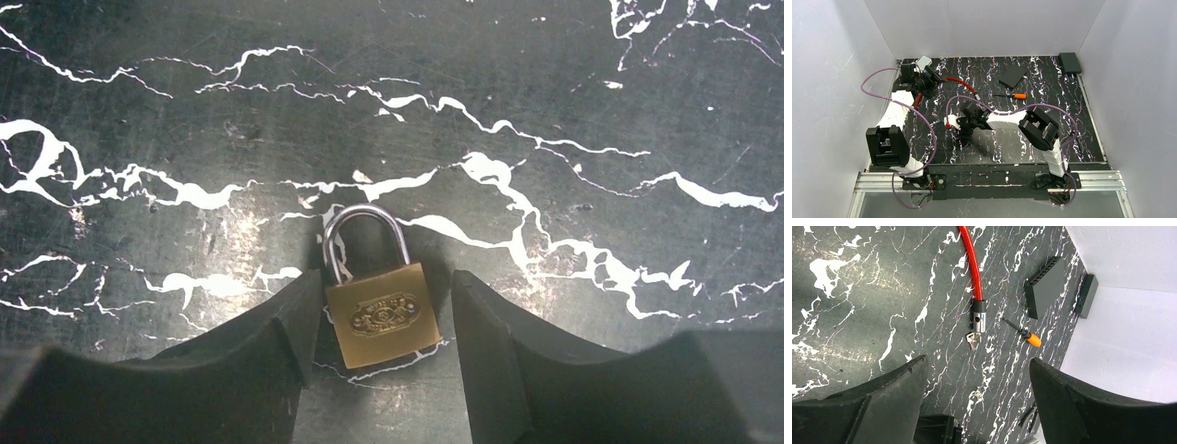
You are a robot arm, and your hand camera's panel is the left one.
At what distance from the camera does the black marbled table seen at <555, 111> appear? (in inches) Format: JSON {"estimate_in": 6.3}
What's the spatial distance between the small brass padlock seen at <384, 313> and the black marbled table seen at <555, 111>? (in inches) Format: JSON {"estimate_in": 4.1}
Say the depth of the small brass padlock seen at <384, 313>. (in inches) Format: JSON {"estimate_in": 5.8}
